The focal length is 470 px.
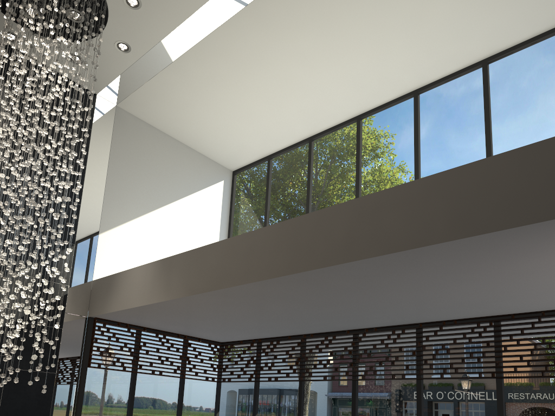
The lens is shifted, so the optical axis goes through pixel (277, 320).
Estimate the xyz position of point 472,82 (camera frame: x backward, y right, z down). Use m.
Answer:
(-5.63, 2.35, -2.86)

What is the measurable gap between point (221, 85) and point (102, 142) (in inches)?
72.6

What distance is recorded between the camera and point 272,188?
767cm

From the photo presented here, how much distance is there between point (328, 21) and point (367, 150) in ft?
5.85

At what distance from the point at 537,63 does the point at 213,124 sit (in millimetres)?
4298

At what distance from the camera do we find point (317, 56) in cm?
565

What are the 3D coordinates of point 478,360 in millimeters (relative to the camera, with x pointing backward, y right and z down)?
(-4908, 2109, 423)

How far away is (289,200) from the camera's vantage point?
735 centimetres

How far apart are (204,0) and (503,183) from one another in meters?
3.98

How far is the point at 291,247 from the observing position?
389 cm

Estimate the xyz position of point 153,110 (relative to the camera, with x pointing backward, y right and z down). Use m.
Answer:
(-6.82, -1.82, -3.07)

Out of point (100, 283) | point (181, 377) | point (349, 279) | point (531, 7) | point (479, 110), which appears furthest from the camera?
point (181, 377)

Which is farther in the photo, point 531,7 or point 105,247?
point 105,247

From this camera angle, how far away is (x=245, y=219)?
7977 millimetres

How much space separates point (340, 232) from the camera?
358 centimetres

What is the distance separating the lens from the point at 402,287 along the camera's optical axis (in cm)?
406

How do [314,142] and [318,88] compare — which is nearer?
[318,88]

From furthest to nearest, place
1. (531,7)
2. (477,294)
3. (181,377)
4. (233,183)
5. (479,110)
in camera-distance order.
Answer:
(233,183) → (181,377) → (479,110) → (531,7) → (477,294)

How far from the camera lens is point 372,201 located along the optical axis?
11.3 ft

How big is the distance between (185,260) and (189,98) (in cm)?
298

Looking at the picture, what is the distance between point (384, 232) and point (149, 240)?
4.55 m

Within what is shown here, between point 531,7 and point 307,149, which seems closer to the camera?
point 531,7

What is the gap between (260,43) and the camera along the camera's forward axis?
5.49 metres
